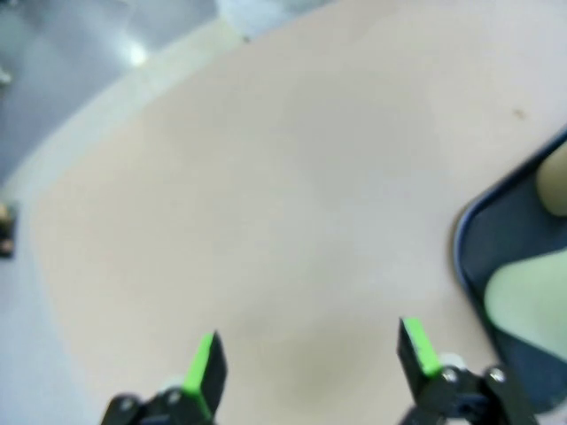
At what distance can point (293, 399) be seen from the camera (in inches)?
10.68

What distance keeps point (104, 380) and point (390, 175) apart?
1.188ft

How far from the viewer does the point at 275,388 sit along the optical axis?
27.3 centimetres

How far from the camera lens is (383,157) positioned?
0.305 meters

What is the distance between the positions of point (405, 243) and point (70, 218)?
351 mm

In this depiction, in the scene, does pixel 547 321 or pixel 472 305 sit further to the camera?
pixel 472 305

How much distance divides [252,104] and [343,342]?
9.88 inches

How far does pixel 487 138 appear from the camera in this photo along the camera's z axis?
306mm

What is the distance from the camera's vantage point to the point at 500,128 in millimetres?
308

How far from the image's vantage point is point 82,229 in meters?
0.301

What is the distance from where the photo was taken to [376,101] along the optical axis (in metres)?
0.314

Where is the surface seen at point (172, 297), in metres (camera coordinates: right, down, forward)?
(-0.099, 0.073, 0.288)

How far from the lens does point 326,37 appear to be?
0.328 metres

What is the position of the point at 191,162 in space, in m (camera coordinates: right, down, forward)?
(-0.085, -0.057, 0.308)

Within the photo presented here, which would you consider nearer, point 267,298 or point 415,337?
point 415,337

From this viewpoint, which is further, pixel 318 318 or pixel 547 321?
pixel 318 318

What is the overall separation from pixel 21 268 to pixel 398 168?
0.440 meters

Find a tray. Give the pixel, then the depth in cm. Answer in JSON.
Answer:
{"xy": [469, 257], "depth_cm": 28.7}
